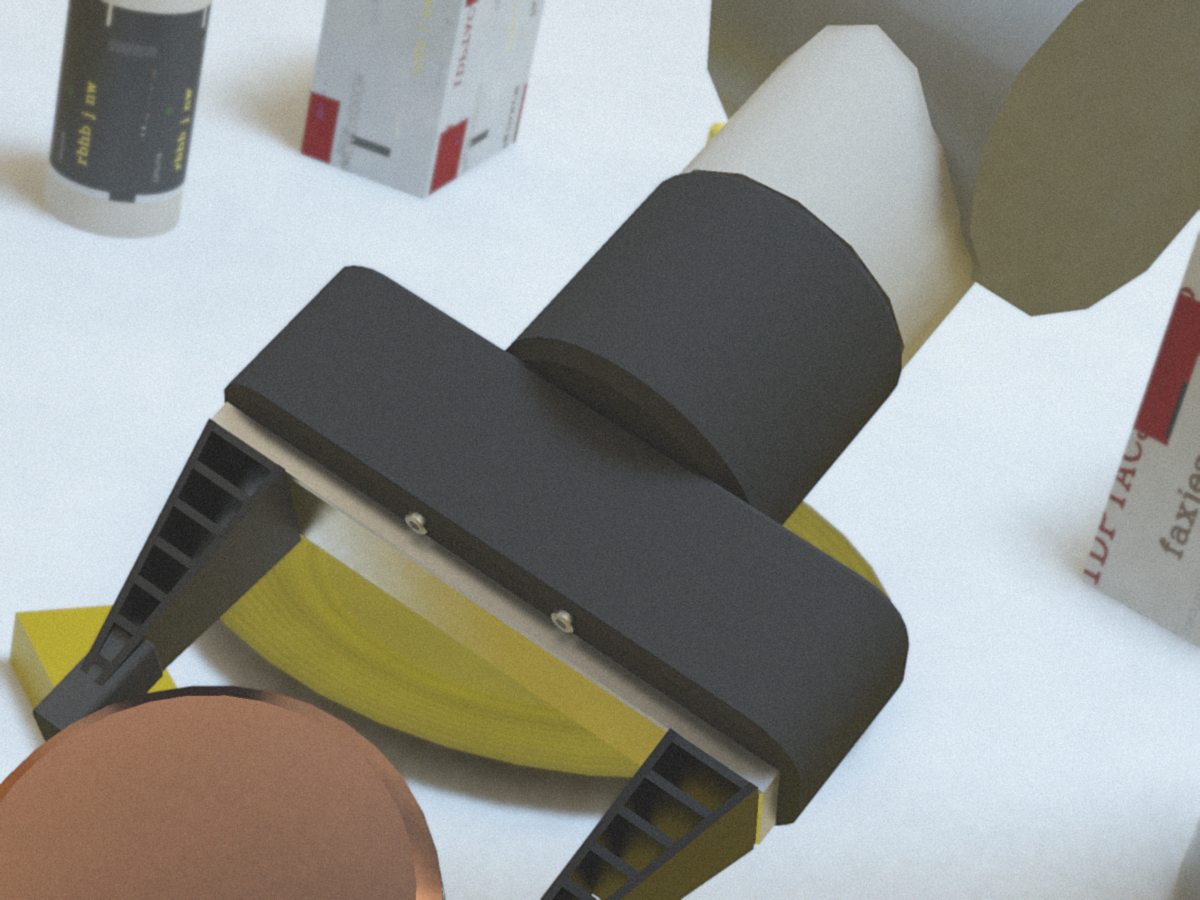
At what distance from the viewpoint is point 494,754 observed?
739 millimetres

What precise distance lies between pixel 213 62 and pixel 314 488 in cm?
73.7

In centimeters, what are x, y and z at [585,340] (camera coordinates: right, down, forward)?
(-0.3, -2.0, 49.4)

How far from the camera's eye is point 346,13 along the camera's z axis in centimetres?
109.7

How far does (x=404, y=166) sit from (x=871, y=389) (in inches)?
24.43

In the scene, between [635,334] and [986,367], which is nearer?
[635,334]

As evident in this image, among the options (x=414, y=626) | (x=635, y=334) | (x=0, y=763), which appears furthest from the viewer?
(x=414, y=626)

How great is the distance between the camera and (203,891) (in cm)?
45.1

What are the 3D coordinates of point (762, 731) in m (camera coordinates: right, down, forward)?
(0.028, 0.049, 0.464)

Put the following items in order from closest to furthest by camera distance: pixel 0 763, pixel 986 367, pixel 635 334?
1. pixel 635 334
2. pixel 0 763
3. pixel 986 367

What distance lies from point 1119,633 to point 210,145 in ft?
1.447

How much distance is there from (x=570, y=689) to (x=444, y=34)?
635 millimetres

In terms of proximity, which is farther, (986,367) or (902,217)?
(986,367)

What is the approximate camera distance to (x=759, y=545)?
0.482 meters

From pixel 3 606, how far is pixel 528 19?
0.461 m

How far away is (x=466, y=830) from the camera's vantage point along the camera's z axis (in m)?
0.730

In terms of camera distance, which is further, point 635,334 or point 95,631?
point 95,631

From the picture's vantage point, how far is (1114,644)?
35.43 inches

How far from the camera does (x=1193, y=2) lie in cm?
53.0

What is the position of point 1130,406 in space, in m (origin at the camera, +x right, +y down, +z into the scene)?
(0.213, -0.017, 1.078)

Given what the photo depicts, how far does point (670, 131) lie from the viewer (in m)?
1.249

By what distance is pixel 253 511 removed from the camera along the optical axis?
19.60 inches

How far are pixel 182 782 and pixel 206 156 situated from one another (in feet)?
2.216
